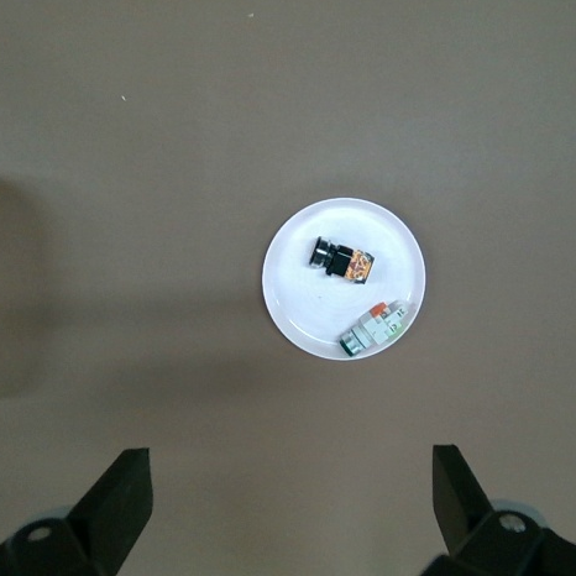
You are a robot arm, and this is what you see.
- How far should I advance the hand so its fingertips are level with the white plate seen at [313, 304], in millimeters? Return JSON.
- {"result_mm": 394}
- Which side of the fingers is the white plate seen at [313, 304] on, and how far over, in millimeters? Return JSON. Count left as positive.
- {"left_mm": -3}
